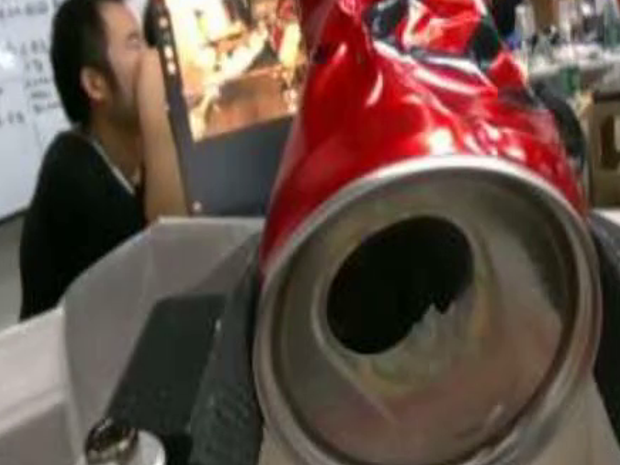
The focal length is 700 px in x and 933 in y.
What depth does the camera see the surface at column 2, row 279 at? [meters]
Approximately 2.654 m.

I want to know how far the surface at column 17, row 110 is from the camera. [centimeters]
Approximately 250.6 cm.

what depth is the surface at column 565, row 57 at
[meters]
Approximately 2.477 m.

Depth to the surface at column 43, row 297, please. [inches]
Approximately 62.8 in.

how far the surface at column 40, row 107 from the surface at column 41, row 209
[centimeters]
Approximately 110.7 cm.

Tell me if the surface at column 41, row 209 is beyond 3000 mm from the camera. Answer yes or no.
No.

